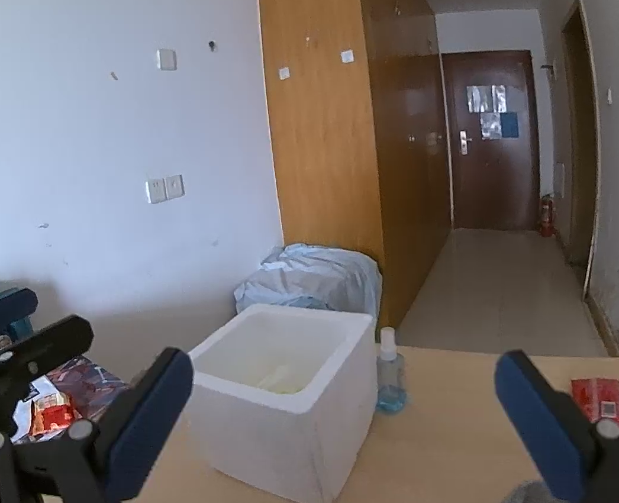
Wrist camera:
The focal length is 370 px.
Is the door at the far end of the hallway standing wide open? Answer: No, it is closed
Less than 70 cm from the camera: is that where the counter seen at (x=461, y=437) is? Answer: yep
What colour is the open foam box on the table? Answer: White
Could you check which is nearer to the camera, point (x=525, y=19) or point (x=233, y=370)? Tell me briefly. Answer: Point (x=233, y=370).
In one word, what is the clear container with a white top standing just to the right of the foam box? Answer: Bottle
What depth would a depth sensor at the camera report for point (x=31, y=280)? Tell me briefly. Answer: 86.2 cm from the camera.
